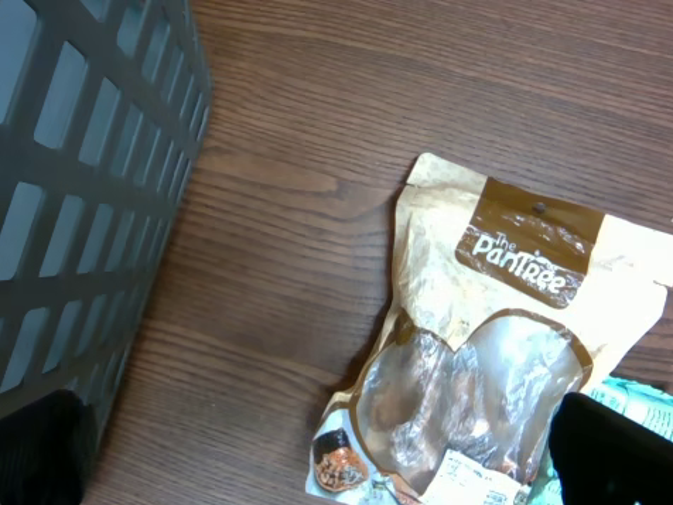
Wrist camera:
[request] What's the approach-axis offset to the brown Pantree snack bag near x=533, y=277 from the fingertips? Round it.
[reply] 16 centimetres
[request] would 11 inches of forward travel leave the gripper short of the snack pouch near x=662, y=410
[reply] no
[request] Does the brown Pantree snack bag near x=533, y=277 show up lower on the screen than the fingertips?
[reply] no
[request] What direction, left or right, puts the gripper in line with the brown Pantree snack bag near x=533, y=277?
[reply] right
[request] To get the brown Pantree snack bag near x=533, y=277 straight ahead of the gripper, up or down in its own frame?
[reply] down
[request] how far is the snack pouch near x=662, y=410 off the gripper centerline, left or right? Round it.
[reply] right by 21 centimetres
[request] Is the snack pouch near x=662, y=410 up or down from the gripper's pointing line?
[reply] down
